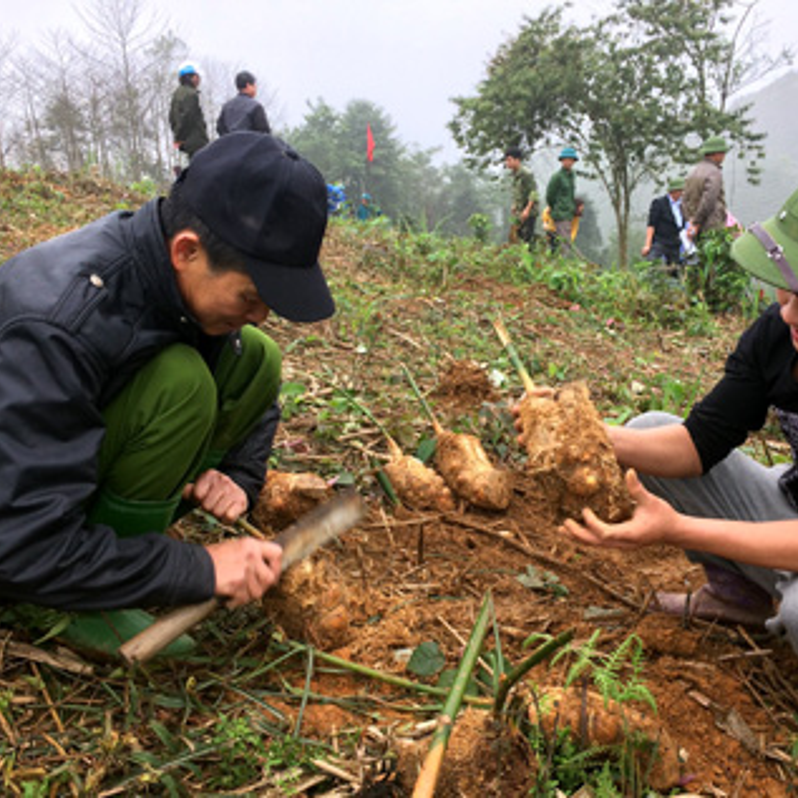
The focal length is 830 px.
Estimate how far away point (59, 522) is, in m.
1.085
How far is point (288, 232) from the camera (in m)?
1.190
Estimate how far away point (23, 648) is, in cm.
126.6
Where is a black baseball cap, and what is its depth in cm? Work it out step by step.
Pixel: (265, 217)
Edges: (220, 139), (323, 318)
Size in pixels = sqrt((323 - 220)^2 + (318 - 139)^2) = 207 px
Real size ≈ 29.3 cm
Distance from the camera = focal length * real size / size in pixels = 830 * 29.3 / 207 = 117.5 cm
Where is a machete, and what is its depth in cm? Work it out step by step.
Pixel: (290, 557)
Edges: (124, 658), (361, 499)
Size in pixels = sqrt((361 - 124)^2 + (658 - 499)^2) = 285 px
Real size ≈ 46.8 cm
Distance from the camera = focal length * real size / size in pixels = 830 * 46.8 / 285 = 136.3 cm
